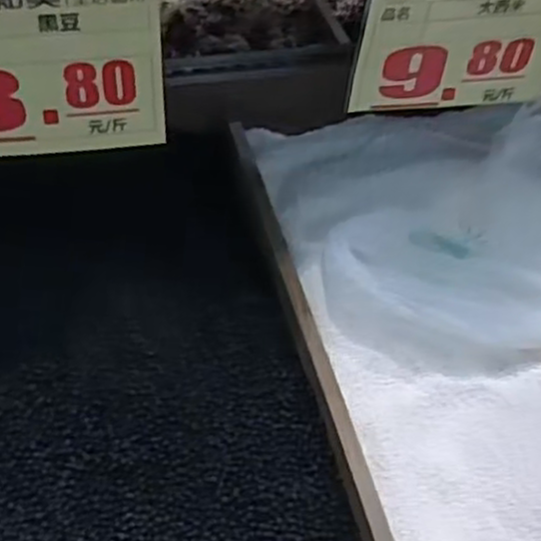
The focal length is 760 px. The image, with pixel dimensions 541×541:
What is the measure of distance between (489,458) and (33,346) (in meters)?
0.411

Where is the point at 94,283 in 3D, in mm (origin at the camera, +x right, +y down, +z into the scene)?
(-171, 14, 733)

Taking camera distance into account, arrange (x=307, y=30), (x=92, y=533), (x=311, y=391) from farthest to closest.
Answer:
(x=307, y=30), (x=311, y=391), (x=92, y=533)

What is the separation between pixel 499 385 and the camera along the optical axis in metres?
0.706

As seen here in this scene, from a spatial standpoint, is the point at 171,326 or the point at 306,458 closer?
the point at 306,458

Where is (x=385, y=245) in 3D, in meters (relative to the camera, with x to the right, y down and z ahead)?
(0.104, -0.022, 0.688)

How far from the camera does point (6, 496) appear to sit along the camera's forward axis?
589 mm

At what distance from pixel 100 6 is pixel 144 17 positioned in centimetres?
3.6

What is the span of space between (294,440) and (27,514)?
228 mm

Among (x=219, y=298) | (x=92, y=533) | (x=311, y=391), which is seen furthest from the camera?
(x=219, y=298)

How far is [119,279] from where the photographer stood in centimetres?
74.5

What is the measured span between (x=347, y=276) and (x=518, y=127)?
234 millimetres

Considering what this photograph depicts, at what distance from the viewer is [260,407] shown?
66.9cm

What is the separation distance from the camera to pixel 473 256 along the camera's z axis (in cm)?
71.8

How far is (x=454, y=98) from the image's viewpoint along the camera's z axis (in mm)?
791

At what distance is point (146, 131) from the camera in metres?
0.702

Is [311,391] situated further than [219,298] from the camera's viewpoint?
No

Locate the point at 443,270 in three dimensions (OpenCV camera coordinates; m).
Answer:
(0.161, 0.001, 0.710)

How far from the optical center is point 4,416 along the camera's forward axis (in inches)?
24.43

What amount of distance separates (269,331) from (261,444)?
12.6cm

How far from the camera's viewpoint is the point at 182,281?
2.490 ft

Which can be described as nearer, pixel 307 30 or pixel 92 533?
pixel 92 533

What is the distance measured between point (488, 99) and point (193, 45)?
36.3cm
